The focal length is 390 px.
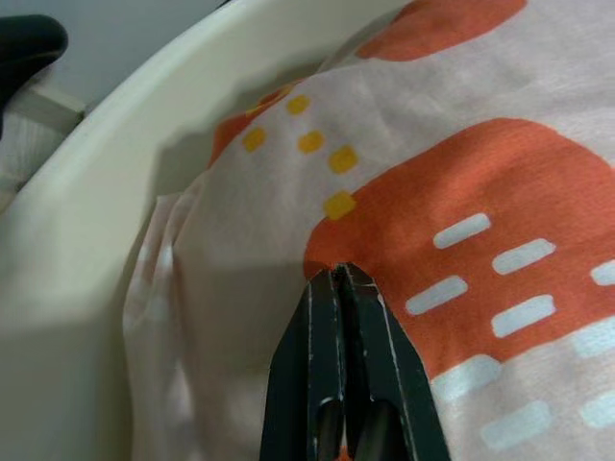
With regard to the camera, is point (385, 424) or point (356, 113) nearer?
point (385, 424)

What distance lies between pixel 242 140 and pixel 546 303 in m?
0.106

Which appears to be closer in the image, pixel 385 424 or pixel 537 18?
pixel 385 424

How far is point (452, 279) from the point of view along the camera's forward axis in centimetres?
9.8

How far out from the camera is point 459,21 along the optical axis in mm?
129

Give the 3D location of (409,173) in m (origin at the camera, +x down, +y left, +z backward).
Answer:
(-0.016, -0.028, -0.112)

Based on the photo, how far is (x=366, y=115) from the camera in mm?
129

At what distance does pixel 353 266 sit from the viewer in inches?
3.69

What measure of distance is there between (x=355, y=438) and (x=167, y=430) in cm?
7.5

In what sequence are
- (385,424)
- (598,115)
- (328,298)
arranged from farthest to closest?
(598,115)
(328,298)
(385,424)

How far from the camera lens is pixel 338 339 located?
3.03 inches

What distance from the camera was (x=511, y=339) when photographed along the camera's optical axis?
0.092 meters

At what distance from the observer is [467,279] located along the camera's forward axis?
97 millimetres

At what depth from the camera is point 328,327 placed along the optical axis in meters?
0.080

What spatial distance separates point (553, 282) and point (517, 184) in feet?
0.089

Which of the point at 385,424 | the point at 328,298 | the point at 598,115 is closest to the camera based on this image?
the point at 385,424

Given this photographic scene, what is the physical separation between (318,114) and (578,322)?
0.093m

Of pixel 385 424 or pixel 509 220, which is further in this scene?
pixel 509 220

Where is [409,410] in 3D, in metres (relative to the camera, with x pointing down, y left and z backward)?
(0.030, -0.016, -0.064)

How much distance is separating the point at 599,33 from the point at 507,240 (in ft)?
0.250

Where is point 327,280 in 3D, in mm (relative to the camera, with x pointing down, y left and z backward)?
(12, -4, -93)

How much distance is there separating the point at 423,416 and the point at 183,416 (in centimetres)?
8.2

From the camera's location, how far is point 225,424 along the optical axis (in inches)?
4.38
